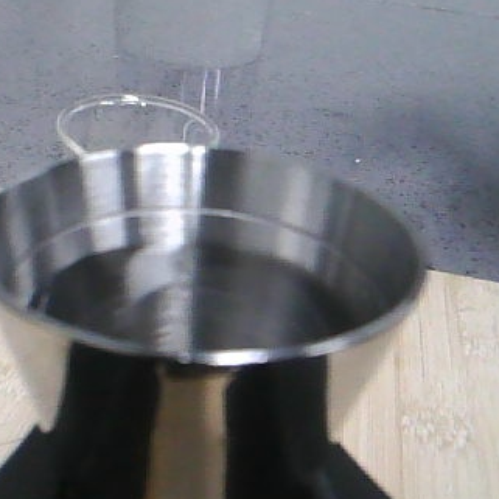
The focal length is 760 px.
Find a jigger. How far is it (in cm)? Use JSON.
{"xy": [199, 300], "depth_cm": 10.7}
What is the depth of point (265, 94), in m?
0.478
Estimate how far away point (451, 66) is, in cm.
55.4
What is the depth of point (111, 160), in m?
0.102
